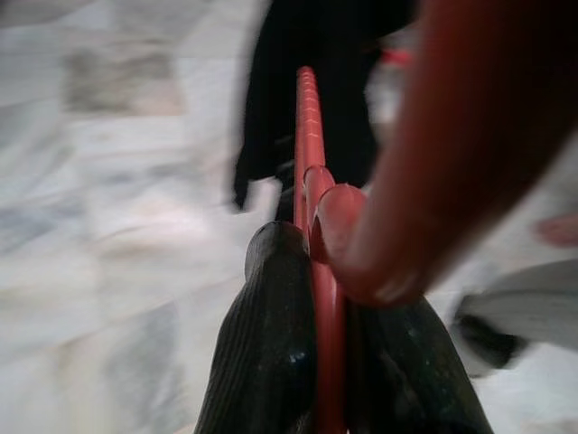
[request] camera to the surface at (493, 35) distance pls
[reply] About 1.9 inches from the camera.
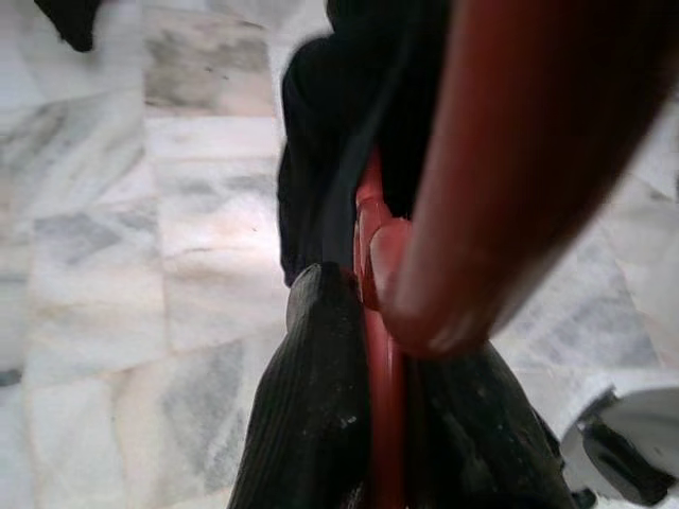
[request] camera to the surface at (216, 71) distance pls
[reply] About 41.3 inches from the camera.
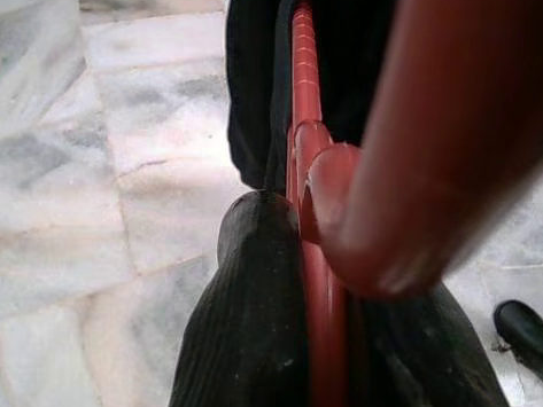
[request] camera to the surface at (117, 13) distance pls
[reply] About 39.0 inches from the camera.
